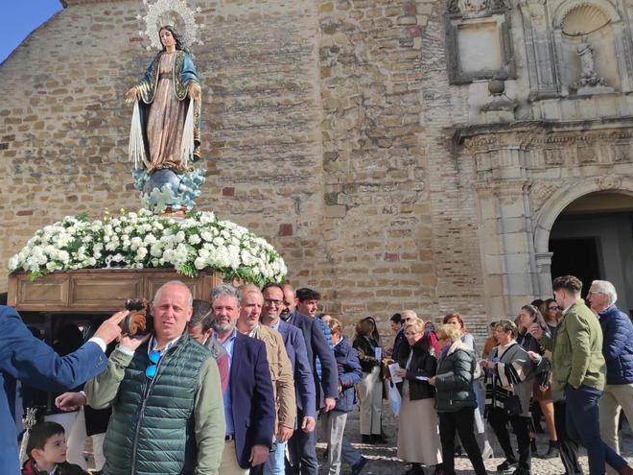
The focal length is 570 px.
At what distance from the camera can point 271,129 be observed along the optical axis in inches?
411

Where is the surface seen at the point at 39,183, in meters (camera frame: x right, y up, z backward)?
(-5.29, 1.03, -10.62)

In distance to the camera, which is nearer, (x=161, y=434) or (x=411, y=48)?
(x=161, y=434)

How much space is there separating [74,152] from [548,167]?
8572mm

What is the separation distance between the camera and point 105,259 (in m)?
4.25

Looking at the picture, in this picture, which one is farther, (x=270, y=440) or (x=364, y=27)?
(x=364, y=27)

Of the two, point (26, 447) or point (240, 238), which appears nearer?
point (26, 447)

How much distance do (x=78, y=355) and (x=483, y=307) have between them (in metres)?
8.13

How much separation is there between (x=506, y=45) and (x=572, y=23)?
4.39ft

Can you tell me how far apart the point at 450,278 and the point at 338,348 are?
195 inches

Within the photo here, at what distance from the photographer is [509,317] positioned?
9.06 m

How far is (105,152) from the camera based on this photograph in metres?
10.7

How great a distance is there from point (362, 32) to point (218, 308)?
8724mm

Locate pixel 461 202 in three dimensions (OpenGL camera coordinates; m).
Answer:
(2.44, 0.58, -9.74)

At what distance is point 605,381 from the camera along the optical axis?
14.0 ft

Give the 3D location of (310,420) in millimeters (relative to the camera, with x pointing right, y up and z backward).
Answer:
(-42, -1184, -3685)

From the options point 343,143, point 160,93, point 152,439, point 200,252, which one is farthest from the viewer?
point 343,143

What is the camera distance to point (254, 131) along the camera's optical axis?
34.4 ft

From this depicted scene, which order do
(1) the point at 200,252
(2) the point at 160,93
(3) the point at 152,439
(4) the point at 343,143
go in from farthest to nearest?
(4) the point at 343,143
(2) the point at 160,93
(1) the point at 200,252
(3) the point at 152,439

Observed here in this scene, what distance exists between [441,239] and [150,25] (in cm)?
585

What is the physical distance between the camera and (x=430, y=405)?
500cm

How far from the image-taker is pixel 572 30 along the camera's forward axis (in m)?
10.5

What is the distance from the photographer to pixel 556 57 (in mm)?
10188
